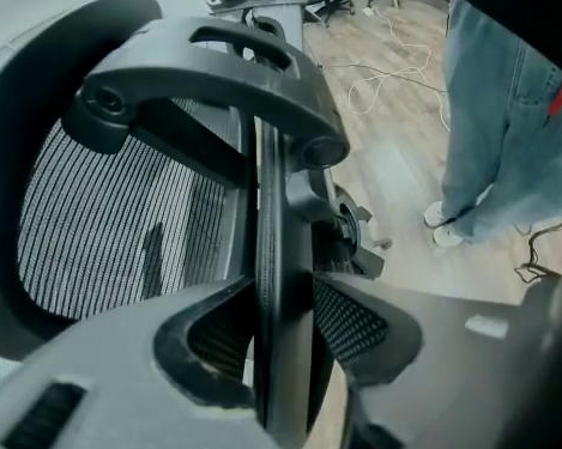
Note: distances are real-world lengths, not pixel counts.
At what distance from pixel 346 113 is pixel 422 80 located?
0.622 meters

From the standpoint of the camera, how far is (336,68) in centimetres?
129.6

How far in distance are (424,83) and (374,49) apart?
2.271 ft

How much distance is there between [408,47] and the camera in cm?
88.5

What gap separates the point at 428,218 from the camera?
77.0cm

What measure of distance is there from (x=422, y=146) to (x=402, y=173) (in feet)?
0.689

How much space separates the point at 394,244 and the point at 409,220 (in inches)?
5.72

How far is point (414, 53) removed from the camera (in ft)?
2.812

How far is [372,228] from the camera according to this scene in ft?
3.117

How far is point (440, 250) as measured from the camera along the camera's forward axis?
0.732 meters

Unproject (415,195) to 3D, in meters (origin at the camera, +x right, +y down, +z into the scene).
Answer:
(0.717, -0.128, 0.835)

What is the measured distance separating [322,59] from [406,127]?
1332mm

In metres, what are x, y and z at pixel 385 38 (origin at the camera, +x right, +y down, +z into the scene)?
(1.027, -1.690, 1.014)

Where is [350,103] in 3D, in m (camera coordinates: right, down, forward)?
(0.553, -0.917, 1.151)

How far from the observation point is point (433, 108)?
2.596ft

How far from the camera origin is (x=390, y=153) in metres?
0.943

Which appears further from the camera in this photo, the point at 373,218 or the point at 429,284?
the point at 373,218

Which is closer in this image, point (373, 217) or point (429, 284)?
point (429, 284)

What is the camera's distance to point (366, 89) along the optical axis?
1.088 metres

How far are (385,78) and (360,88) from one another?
216mm
